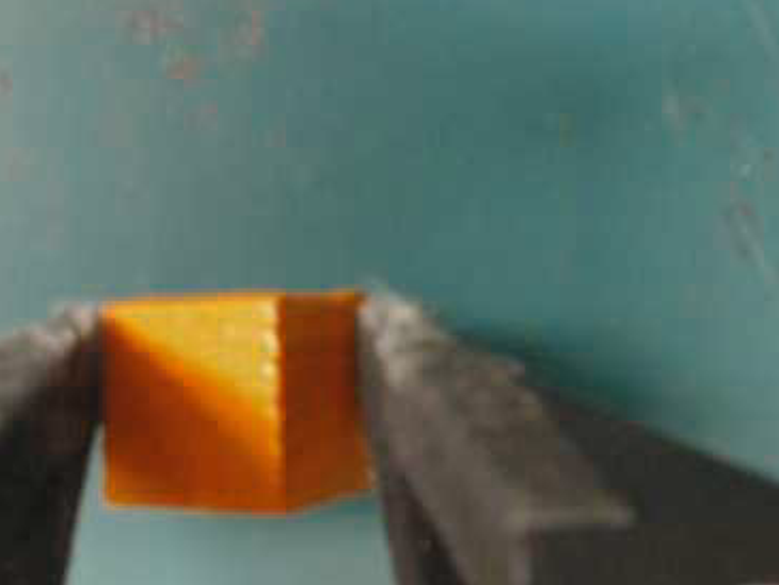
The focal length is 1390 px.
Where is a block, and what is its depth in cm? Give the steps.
Position in the image: (231, 389)
Edges: (105, 405), (357, 400)
Span in the image = √((357 − 105)² + (405 − 400)²) = 252 px
Physical span ≈ 2.7 cm
Distance = focal length × physical span / span in the image = 1390 × 2.7 / 252 = 14.9 cm
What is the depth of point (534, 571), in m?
0.091
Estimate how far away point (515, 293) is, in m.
0.176
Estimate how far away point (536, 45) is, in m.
0.175
